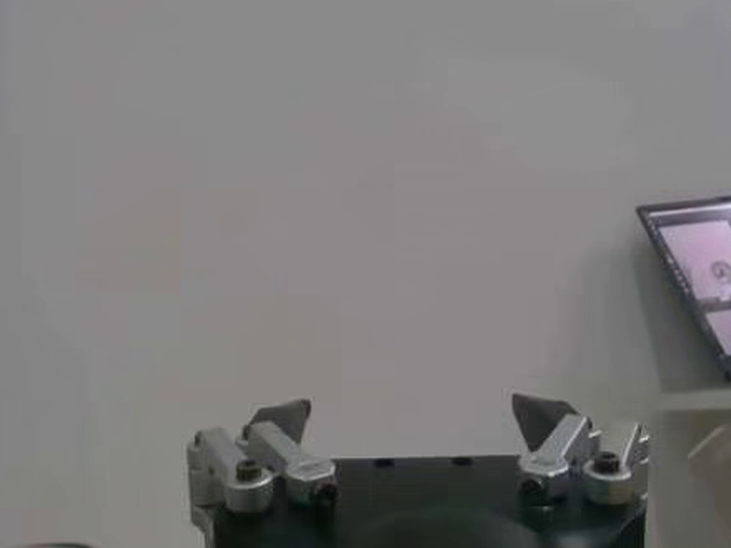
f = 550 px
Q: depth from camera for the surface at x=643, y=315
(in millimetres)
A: Around 687 millimeters.
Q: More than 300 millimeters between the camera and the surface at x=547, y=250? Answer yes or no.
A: Yes
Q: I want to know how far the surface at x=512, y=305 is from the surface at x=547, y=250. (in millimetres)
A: About 88 millimeters apart.
